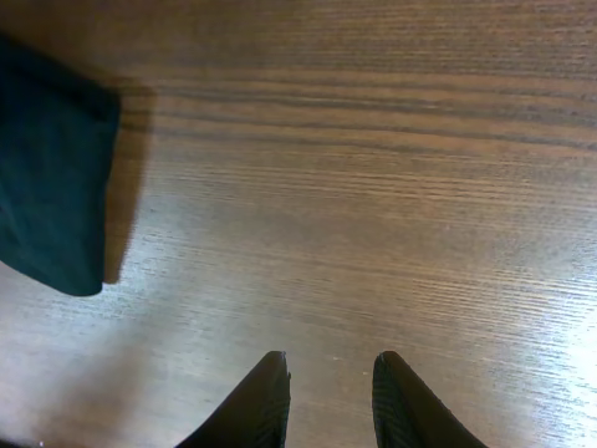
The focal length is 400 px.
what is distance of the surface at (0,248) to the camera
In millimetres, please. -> 305 millimeters
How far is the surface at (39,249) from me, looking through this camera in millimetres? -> 291 millimeters
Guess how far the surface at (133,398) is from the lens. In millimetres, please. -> 338 millimeters
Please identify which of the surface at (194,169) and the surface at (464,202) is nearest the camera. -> the surface at (464,202)
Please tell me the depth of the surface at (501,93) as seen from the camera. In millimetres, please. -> 179 millimeters
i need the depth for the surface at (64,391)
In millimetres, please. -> 367 millimeters
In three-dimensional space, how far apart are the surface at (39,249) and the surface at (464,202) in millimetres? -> 279 millimeters
